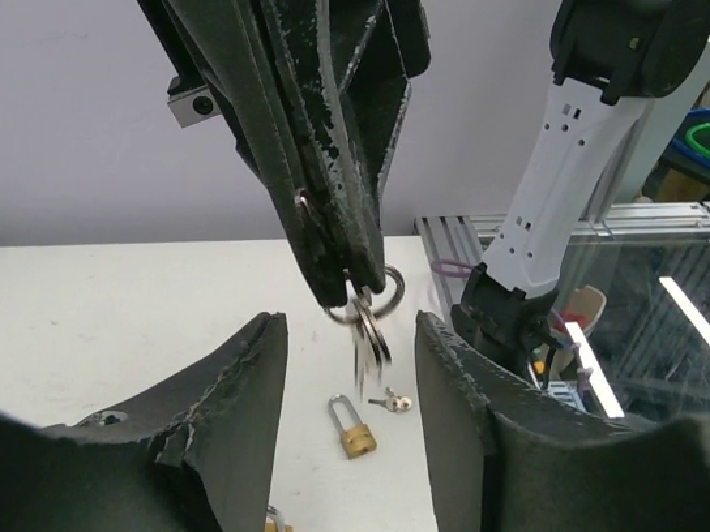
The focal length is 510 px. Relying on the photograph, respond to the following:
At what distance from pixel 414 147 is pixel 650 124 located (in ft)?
1.144

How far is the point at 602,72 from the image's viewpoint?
38.1 cm

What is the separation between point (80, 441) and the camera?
0.143 feet

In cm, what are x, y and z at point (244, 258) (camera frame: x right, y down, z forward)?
(-16.2, -1.0, 75.1)

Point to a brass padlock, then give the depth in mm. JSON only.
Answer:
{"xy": [351, 425], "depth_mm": 538}

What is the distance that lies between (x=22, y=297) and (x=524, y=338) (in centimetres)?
63.7

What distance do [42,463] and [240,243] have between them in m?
0.756

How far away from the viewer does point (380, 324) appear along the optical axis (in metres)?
0.659

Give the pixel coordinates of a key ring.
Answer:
(377, 297)

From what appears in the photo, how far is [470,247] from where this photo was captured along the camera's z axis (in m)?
0.784

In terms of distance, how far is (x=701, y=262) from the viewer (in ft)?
2.558

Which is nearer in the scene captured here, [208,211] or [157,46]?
[157,46]

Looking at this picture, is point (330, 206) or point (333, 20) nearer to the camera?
point (330, 206)

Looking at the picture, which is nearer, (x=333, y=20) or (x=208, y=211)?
(x=333, y=20)

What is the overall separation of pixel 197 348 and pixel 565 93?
1.571ft

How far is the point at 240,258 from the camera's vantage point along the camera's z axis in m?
0.751

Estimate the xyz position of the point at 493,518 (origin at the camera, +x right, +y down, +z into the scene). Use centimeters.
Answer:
(1.8, 3.2, 6.5)

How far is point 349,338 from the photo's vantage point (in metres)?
0.635

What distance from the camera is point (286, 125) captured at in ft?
0.295
